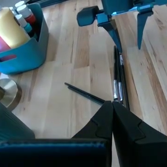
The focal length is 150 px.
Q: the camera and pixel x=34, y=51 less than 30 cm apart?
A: no
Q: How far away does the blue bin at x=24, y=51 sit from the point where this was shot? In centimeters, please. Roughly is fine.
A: That's 34 cm.
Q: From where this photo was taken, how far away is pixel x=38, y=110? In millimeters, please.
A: I'd estimate 313 mm.
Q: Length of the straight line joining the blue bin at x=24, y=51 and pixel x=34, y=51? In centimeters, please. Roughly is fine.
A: Close to 2 cm.
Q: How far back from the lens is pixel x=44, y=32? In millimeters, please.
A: Maybe 429 mm.
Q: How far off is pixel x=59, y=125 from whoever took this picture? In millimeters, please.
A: About 276 mm.
